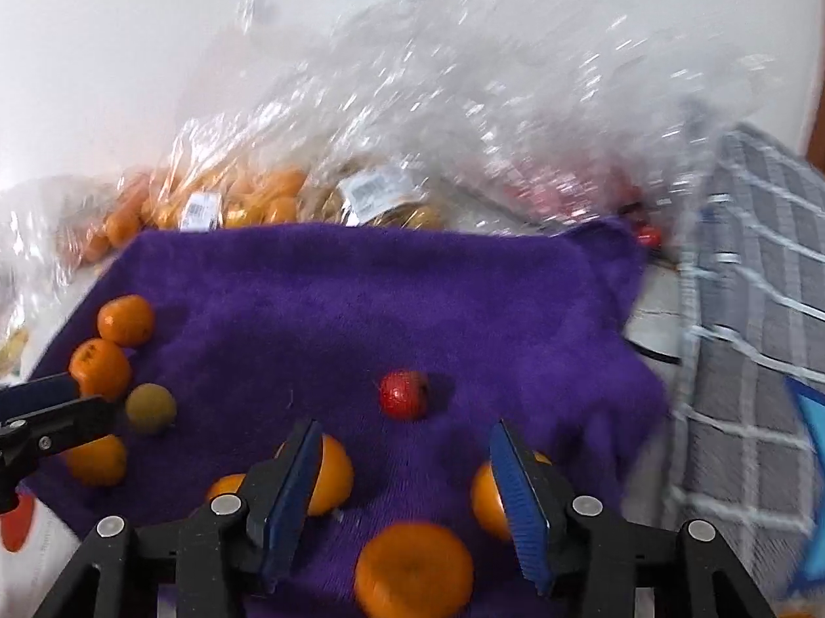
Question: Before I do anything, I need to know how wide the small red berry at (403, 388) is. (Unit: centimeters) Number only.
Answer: 2.1

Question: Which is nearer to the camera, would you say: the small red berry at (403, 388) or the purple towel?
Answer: small red berry

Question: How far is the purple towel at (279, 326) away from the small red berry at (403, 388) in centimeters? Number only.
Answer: 9.7

